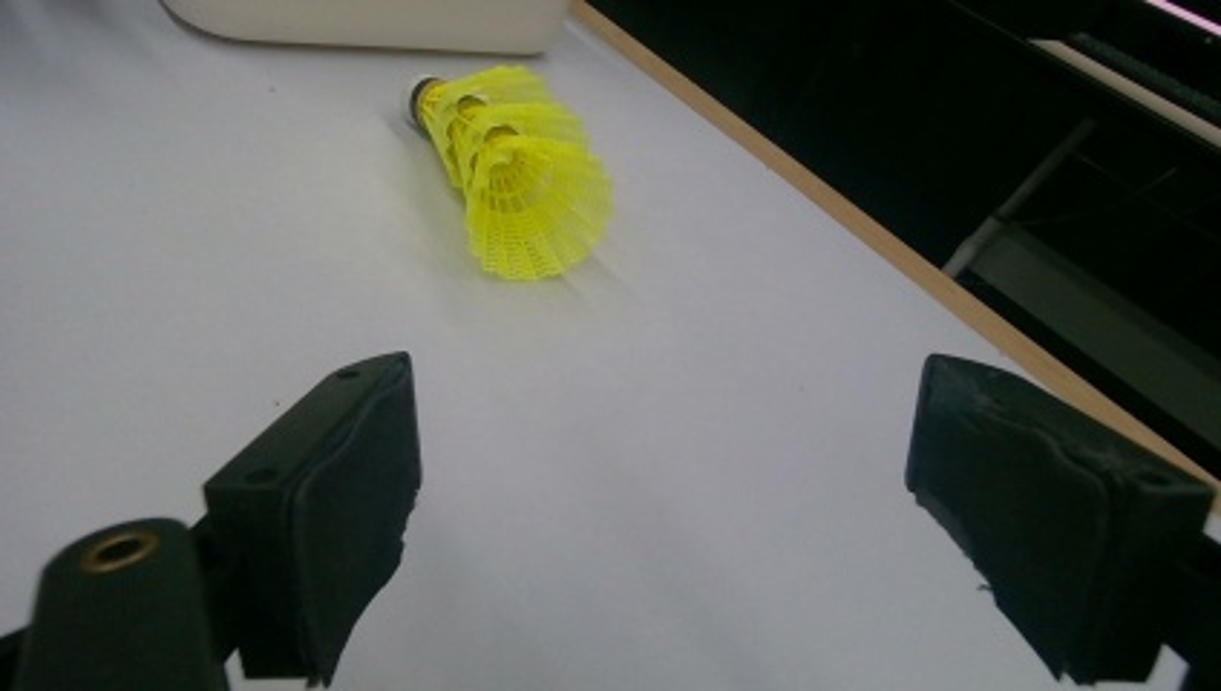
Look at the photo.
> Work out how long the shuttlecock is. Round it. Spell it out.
Nine centimetres
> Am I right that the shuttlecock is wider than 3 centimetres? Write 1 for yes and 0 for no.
1
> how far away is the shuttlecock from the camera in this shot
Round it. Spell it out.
Twenty-seven centimetres
